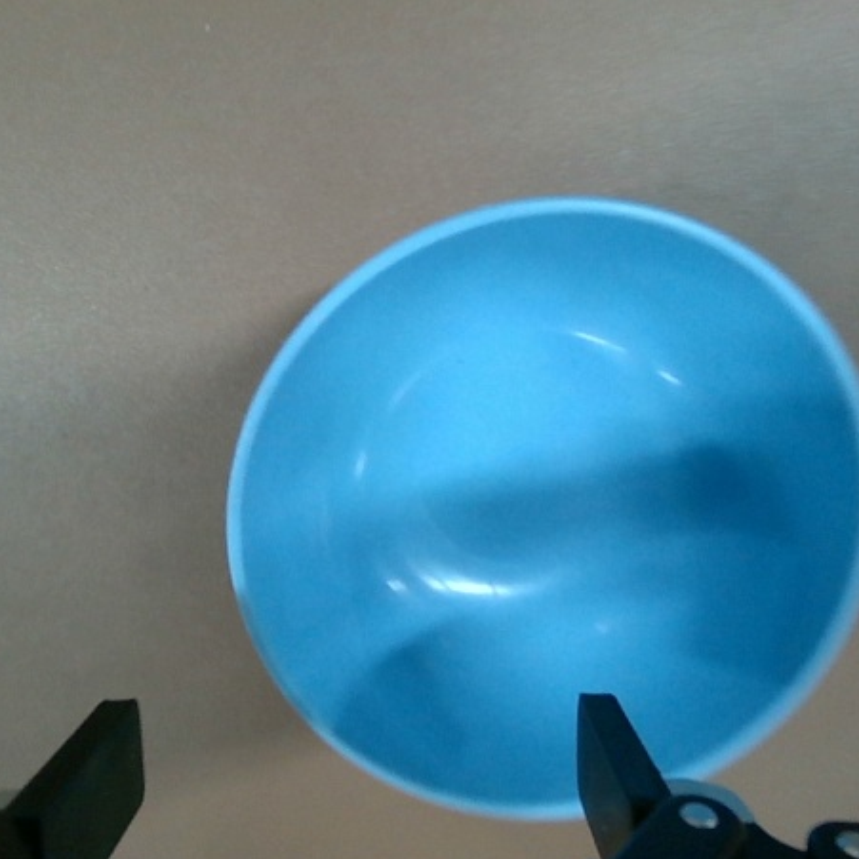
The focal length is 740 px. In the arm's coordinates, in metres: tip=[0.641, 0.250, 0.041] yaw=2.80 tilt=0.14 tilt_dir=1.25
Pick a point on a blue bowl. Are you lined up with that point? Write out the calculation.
Blue bowl: at (559, 458)
Spot straight below the gripper: (365, 692)
Gap right in the image ≈ 0.052 m
Gap up in the image ≈ 0.045 m
Image right, in the arm's axes = (cos(yaw), sin(yaw)) = (cos(2.80), sin(2.80)) = (-0.942, 0.335)
Image up, in the arm's axes = (-sin(yaw), cos(yaw)) = (-0.335, -0.942)
Move = gap right * image right + gap up * image up = 0.052 * (-0.942, 0.335) + 0.045 * (-0.335, -0.942) = (-0.064, -0.025) m
Target = tip + move = (0.641, 0.250) + (-0.064, -0.025) = (0.577, 0.225) m
Distance to move = sqrt((-0.064)^2 + (-0.025)^2) = 0.069 m
Lined up (within 0.02 m)? 0.069 >= 0.02, so no
